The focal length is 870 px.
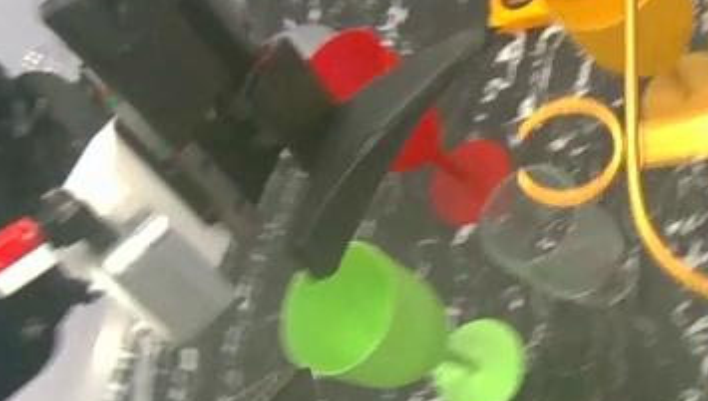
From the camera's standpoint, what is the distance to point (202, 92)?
0.328 meters

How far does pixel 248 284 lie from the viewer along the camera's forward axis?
829mm

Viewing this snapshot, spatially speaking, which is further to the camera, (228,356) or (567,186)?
(228,356)

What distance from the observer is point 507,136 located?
2.311 feet

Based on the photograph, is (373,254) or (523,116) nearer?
(373,254)

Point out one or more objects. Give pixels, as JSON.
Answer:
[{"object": "red glass", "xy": [359, 62]}]

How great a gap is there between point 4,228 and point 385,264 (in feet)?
0.740

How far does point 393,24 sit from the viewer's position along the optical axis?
839 millimetres

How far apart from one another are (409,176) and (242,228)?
16.79 inches

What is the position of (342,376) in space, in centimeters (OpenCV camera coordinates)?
(-0.6, 10.2, 50.6)

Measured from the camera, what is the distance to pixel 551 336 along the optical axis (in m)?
0.611

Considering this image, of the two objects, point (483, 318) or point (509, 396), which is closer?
point (509, 396)

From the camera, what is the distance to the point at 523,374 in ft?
2.013

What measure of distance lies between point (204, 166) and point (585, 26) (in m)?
0.265

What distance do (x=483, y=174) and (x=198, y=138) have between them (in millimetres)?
398

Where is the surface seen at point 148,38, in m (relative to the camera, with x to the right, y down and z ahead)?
(-0.065, -0.052, 0.306)

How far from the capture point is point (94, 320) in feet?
3.300

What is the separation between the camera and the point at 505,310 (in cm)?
64.3
